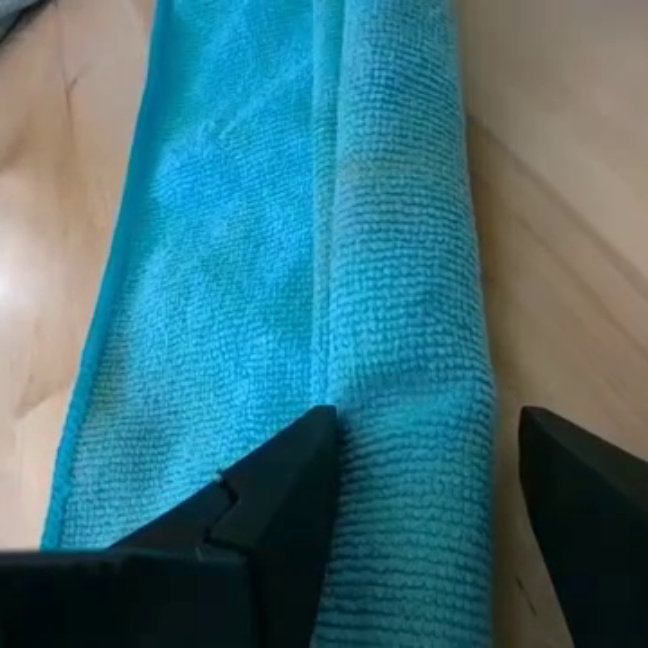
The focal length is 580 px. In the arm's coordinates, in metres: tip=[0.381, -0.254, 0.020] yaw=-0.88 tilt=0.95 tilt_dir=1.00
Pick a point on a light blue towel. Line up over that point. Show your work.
Light blue towel: pixel (288, 297)
Going straight down, the gripper lands at: (430, 431)
Gap right in the picture: about -0.033 m
Gap up in the picture: about 0.038 m
Picture right, in the arm's axes = (cos(yaw), sin(yaw)) = (cos(-0.88), sin(-0.88)) = (0.637, -0.771)
Picture up, in the arm's axes = (-sin(yaw), cos(yaw)) = (0.771, 0.637)
Move = gap right * picture right + gap up * picture up = -0.033 * (0.637, -0.771) + 0.038 * (0.771, 0.637) = (0.008, 0.050) m
Target = tip + move = (0.381, -0.254) + (0.008, 0.050) = (0.389, -0.204) m
Distance to move = sqrt(0.008^2 + 0.050^2) = 0.051 m
Lined up before moving (within 0.02 m)? 0.051 >= 0.02, so no
